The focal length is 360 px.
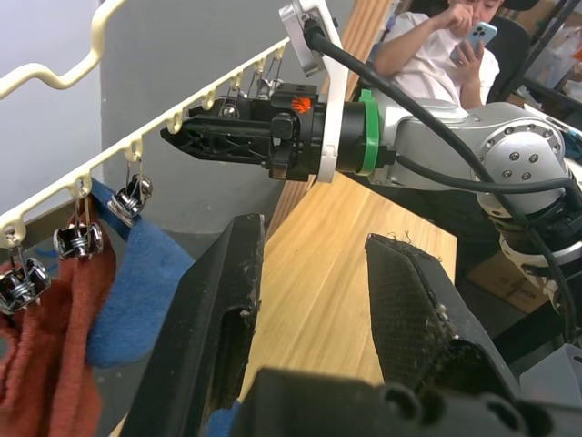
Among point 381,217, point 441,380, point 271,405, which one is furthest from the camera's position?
point 381,217

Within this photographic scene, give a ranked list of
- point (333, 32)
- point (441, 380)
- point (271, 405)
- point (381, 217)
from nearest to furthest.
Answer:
1. point (271, 405)
2. point (441, 380)
3. point (333, 32)
4. point (381, 217)

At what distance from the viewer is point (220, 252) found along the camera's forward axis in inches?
3.02

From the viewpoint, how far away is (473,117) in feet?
0.77

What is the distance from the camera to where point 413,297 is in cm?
7.2

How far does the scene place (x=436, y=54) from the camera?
3.136ft

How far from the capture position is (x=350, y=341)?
0.43 m

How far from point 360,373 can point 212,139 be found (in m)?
0.31

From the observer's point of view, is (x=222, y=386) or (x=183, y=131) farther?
(x=183, y=131)

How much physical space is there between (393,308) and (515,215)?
213mm

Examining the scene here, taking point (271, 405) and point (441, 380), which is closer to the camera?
point (271, 405)

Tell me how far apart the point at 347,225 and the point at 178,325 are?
0.55 meters

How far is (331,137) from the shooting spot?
0.22 metres

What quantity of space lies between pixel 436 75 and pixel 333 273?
732 mm

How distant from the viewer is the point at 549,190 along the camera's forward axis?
9.08 inches

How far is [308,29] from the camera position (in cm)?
18.7

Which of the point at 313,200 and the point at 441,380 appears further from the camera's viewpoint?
the point at 313,200

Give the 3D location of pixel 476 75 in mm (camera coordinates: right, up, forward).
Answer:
(500, 387, 952)

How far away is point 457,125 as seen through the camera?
23.0 cm

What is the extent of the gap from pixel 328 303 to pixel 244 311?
16.46 inches

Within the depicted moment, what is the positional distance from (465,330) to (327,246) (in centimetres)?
49.0

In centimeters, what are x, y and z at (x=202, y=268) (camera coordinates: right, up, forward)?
(-1.8, -1.0, 7.4)

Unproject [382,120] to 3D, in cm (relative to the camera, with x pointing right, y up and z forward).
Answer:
(6.0, 6.4, 23.3)
